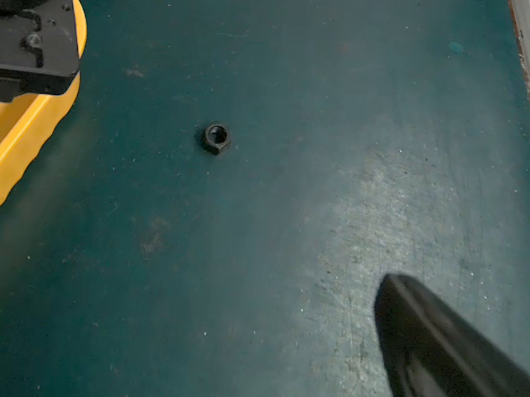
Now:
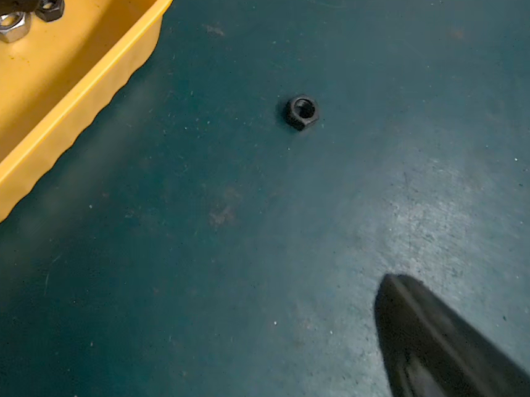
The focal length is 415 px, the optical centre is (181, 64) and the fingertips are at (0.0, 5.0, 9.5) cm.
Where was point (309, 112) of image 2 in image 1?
[222, 137]
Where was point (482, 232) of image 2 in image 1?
[376, 219]
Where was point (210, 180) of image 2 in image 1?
[138, 214]
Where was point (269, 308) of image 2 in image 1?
[198, 321]
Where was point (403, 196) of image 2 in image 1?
[309, 199]
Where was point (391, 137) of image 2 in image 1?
[295, 148]
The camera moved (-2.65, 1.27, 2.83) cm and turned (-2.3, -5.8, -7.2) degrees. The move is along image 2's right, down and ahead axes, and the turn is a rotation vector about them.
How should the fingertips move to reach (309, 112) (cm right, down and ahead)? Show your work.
Same point in image 1: (222, 137)
Lens distortion: small
Without the rotation = (222, 137) rotated by (2.3, 5.8, 7.2) degrees = (256, 128)
Shift in x = 256 − 309 = -53 px
Pixels from centre = 256 − 181 = 75 px
Depth = (focal length × move right − pixels from centre × move ahead) ÷ shift = (415 × (-2.65) − 75 × 2.83) ÷ (-53) = (-1099.75 − 212.25) ÷ (-53) = -1312 ÷ (-53) = 24.8 cm
Right of the camera ≈ 7.6 cm
Down from the camera ≈ 2.7 cm
Offset = (right, down, depth) − fingertips = (7.6, 2.7, 24.8) − (0.0, 5.0, 9.5) = (7.6, -2.3, 15.3) cm
Between the fingers? no
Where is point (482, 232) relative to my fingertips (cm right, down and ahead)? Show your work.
Same point in image 1: (376, 219)
Lens distortion: small
Without the rotation = (376, 219) rotated by (2.3, 5.8, 7.2) degrees = (405, 234)
Shift in x = 405 − 482 = -77 px
Pixels from centre = 405 − 181 = 224 px
Depth = (focal length × move right − pixels from centre × move ahead) ÷ shift = (415 × (-2.65) − 224 × 2.83) ÷ (-77) = (-1099.75 − 633.92) ÷ (-77) = -1733.67 ÷ (-77) = 22.5 cm
Right of the camera ≈ 16.3 cm
Down from the camera ≈ 8.6 cm
Offset = (right, down, depth) − fingertips = (16.3, 8.6, 22.5) − (0.0, 5.0, 9.5) = (16.3, 3.6, 13.0) cm
Between the fingers? no
